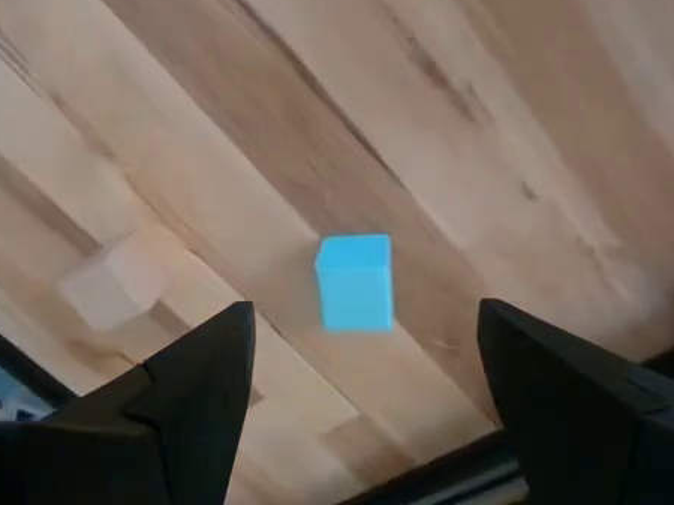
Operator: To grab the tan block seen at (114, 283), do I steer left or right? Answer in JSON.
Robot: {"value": "left"}
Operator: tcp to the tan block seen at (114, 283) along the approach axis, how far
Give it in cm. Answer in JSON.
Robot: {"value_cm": 9.2}
